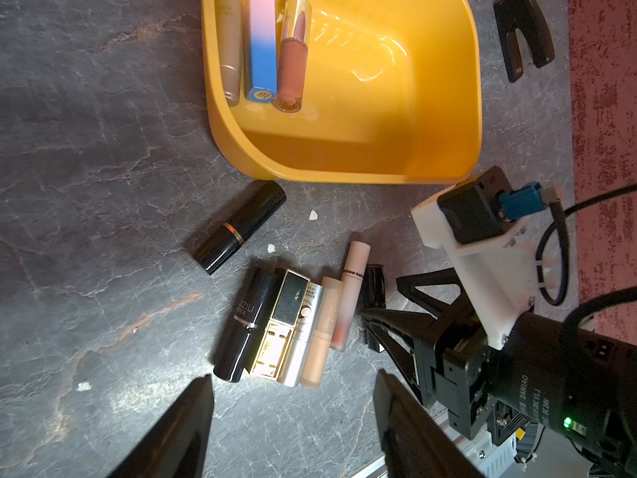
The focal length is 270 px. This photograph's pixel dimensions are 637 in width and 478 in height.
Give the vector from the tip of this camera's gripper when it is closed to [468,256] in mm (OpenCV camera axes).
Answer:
(95, -40, 70)

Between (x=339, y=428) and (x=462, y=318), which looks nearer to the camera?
(x=462, y=318)

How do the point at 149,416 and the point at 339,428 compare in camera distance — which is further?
the point at 339,428

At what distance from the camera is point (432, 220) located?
6.72 inches

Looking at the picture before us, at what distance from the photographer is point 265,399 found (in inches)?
8.48

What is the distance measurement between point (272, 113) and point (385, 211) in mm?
148

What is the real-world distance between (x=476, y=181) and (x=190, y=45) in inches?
8.04

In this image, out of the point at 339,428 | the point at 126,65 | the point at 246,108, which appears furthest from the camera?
the point at 339,428

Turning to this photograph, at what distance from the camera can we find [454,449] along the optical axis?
0.066m

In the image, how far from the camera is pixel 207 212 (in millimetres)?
190

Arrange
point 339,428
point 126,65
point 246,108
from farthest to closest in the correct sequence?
point 339,428, point 246,108, point 126,65

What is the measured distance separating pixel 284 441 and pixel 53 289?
0.199 meters

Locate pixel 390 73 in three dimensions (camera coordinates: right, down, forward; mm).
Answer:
(74, -161, 286)

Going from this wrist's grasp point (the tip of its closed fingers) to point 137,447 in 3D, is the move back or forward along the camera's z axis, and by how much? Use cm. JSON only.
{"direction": "back", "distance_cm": 3.4}

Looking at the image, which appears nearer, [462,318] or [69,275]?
[69,275]

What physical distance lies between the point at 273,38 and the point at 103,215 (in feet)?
0.535

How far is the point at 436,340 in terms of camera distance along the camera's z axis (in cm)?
17.8

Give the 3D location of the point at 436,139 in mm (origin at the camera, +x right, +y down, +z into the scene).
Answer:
(120, -96, 290)

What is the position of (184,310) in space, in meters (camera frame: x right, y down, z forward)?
(-0.095, 0.047, 0.182)

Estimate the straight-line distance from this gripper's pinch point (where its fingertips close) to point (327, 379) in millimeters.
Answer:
171

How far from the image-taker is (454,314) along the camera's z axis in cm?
19.1

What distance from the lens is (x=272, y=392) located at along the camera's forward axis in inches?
8.61

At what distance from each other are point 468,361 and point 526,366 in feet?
0.105

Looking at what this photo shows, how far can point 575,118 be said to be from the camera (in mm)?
610

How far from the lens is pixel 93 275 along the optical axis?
152 millimetres

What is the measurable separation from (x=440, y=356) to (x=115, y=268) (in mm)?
212

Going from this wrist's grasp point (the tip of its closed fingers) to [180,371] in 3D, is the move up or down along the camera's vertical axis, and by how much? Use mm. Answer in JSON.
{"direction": "down", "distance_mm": 37}
